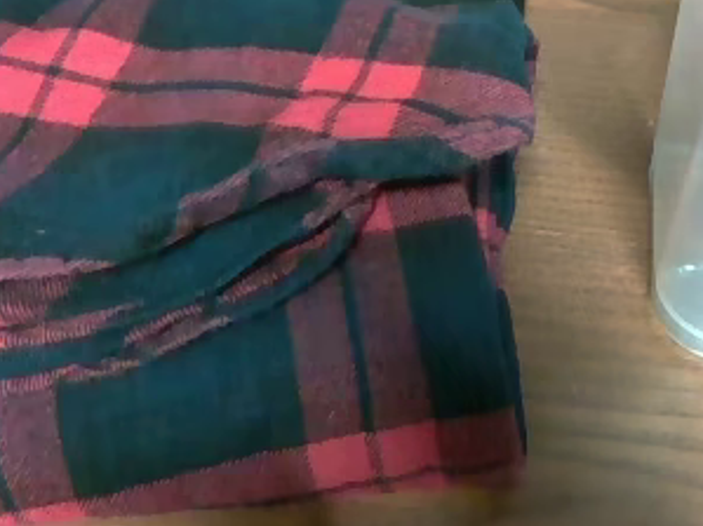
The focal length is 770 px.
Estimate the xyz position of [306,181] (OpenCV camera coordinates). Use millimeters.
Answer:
(-10, -19, 187)

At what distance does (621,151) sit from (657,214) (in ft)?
0.099

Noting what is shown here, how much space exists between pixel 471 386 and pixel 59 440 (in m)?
0.090

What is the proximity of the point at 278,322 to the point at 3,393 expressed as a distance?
0.197 ft

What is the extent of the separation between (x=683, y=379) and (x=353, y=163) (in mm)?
103

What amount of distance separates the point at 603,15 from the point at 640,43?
0.019 meters

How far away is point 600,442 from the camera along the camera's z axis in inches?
7.30

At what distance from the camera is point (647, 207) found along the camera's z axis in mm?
223

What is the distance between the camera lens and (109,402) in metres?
0.180

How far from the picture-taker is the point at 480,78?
0.190 metres

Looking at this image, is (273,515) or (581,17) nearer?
(273,515)

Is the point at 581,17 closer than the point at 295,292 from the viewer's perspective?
No

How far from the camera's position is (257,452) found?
0.569 ft

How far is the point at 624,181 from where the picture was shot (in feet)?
0.754

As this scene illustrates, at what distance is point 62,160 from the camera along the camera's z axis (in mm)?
204

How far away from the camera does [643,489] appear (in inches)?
7.00

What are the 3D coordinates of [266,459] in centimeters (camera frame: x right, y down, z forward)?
(-1.8, 4.3, 17.3)

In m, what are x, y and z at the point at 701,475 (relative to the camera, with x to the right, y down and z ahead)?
(0.088, 0.054, 0.178)

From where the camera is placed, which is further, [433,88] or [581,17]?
[581,17]

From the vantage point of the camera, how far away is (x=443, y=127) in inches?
7.41

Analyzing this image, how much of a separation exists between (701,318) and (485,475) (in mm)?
70
